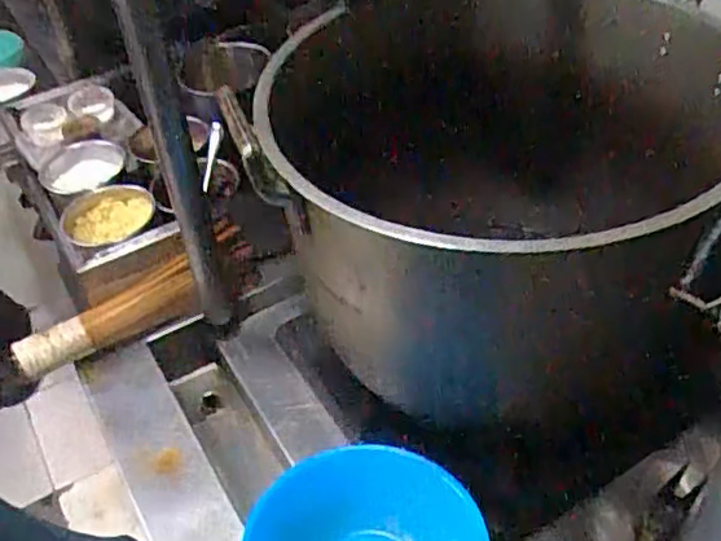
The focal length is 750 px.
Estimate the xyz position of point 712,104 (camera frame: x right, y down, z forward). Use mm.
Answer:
(364, -172, 778)

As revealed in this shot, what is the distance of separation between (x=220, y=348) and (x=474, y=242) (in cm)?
48.0

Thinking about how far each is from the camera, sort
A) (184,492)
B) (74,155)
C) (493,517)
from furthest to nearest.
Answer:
1. (74,155)
2. (493,517)
3. (184,492)

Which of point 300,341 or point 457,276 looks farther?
point 300,341

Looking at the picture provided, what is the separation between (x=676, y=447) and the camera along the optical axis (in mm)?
767

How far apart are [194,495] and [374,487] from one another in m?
0.180

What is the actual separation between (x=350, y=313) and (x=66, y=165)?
0.452 m

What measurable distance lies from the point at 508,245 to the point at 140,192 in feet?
1.903

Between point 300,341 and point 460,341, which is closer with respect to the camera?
point 460,341

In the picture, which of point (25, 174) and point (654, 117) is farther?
point (25, 174)

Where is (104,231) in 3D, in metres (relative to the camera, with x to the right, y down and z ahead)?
(-0.322, -0.050, 0.944)

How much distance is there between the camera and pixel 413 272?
0.803m

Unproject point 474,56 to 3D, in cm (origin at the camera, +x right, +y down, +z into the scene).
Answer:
(11.8, -22.2, 77.7)

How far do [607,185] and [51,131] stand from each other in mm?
743

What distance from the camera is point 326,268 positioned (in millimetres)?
895

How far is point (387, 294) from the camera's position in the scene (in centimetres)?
82.4

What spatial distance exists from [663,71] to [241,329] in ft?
1.800

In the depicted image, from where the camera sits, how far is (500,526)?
0.838 m

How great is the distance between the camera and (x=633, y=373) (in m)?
0.749

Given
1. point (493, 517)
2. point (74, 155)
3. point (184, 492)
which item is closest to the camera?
point (184, 492)

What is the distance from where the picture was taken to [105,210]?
94.0cm

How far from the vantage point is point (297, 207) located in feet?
2.002

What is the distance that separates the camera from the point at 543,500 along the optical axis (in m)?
0.820
